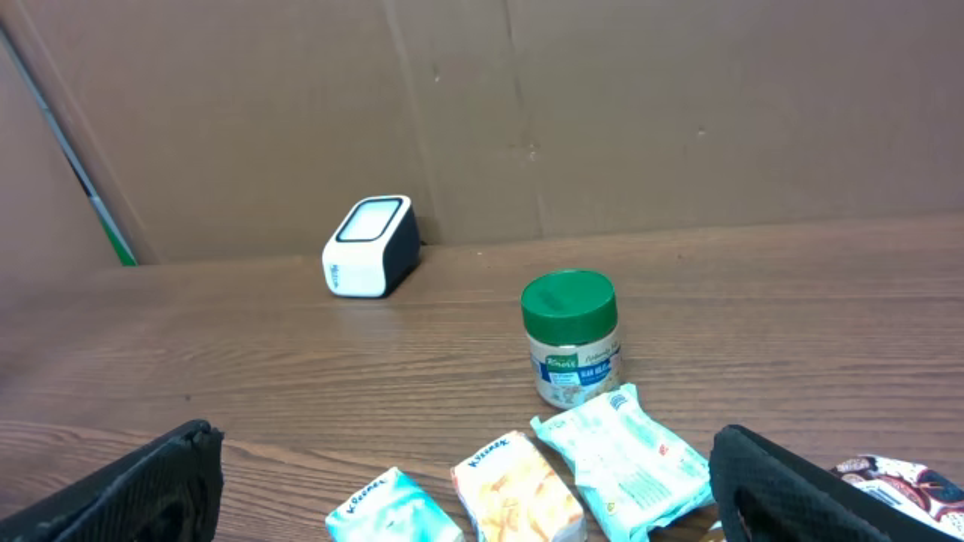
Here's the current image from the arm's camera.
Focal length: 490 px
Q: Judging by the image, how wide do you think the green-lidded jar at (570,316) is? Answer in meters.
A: I'd put it at 0.060 meters.
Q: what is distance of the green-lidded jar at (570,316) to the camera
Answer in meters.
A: Maybe 0.314 meters.
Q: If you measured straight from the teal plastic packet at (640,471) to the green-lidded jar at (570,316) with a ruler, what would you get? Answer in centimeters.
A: The distance is about 9.9 centimeters.
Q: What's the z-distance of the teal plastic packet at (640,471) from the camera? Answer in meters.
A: Roughly 0.261 meters.
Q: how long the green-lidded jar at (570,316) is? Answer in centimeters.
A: I'd put the green-lidded jar at (570,316) at 9.3 centimeters.
